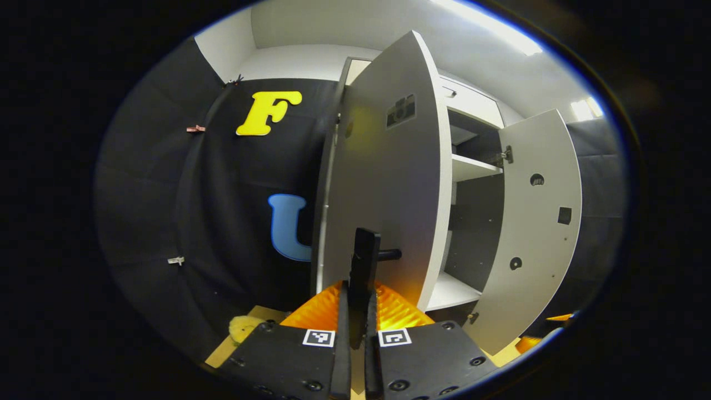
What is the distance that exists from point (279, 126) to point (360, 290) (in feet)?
2.467

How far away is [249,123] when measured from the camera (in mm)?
616

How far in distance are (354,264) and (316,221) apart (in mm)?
191

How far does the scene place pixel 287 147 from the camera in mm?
641

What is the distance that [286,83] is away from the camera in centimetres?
64.0

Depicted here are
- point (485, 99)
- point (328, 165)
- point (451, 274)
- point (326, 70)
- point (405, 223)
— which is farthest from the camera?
point (326, 70)

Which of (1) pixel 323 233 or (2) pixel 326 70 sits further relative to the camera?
(2) pixel 326 70

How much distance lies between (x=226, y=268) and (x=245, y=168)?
517 millimetres

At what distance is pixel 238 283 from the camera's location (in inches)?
24.29

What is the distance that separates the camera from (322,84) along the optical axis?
26.07 inches

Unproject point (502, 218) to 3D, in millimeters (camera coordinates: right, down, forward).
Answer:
(412, 49, 363)

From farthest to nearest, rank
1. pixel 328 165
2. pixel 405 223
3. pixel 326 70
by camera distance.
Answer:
1. pixel 326 70
2. pixel 328 165
3. pixel 405 223

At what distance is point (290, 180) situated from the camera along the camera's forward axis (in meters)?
0.642

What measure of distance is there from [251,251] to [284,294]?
0.848 ft

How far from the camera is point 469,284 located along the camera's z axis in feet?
1.472

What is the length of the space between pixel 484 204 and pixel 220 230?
39.89 inches

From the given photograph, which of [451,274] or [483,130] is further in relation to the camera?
[451,274]

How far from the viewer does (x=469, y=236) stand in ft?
1.713

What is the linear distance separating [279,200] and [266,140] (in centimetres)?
29.0

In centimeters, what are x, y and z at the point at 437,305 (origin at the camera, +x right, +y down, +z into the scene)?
(22.2, 30.8, 36.0)

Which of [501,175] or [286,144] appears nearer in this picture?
[501,175]

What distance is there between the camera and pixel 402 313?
85mm

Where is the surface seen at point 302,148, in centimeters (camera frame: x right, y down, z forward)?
(-20.2, -24.4, 64.8)
